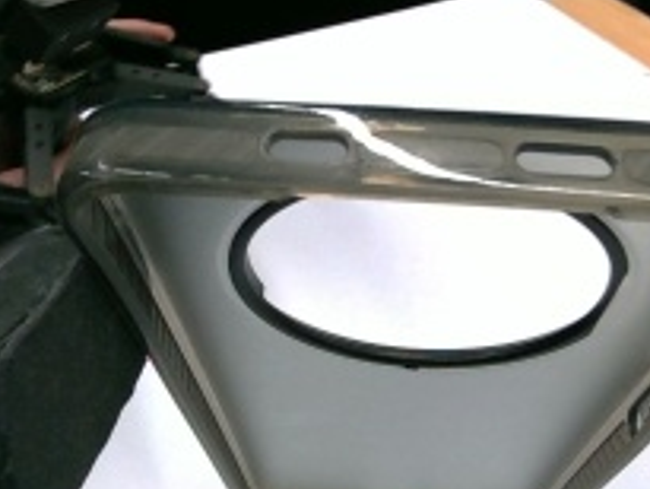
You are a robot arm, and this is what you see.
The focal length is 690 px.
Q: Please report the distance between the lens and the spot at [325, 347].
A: 9.1 centimetres
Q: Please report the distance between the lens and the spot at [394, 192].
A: 6.1 centimetres
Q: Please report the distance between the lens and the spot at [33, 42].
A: 29.3 centimetres
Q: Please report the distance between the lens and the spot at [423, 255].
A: 40.2 centimetres
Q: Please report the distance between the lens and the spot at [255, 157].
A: 6.2 centimetres
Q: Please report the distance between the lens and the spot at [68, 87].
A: 31.6 centimetres
